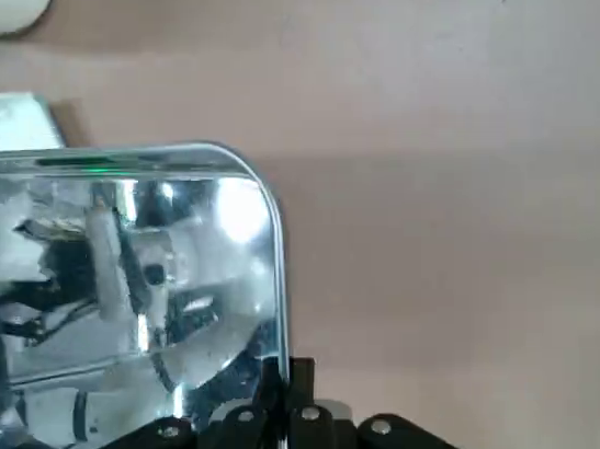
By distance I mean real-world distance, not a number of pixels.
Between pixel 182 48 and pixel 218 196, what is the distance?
0.248 meters

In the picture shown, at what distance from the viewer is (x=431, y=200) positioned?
40.1cm

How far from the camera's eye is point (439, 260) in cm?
41.7

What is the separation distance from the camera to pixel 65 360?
201 millimetres

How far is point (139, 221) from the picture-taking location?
178 mm

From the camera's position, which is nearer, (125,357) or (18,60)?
(125,357)

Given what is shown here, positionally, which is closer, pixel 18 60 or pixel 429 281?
pixel 18 60

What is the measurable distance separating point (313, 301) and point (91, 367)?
0.829 feet

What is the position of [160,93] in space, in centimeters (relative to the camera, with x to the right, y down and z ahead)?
(-11.9, -11.3, 36.8)

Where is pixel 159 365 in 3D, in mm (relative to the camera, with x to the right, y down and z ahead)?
(-60, 60, 183)

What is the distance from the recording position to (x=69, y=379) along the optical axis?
201 millimetres

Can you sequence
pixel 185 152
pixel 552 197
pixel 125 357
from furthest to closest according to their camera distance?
pixel 552 197, pixel 125 357, pixel 185 152

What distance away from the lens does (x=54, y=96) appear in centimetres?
36.5

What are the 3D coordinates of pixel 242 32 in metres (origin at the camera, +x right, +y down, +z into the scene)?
(-0.048, -0.162, 0.359)

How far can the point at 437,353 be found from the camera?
1.464 feet

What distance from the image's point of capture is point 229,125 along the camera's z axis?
378 millimetres

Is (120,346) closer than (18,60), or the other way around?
(120,346)

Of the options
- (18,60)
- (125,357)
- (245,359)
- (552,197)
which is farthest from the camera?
(552,197)

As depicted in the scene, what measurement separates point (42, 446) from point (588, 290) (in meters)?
0.490

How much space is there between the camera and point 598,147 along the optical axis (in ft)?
1.298

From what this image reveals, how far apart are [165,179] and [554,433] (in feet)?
1.773

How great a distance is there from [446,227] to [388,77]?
0.500ft

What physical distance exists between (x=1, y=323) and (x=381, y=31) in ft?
1.122
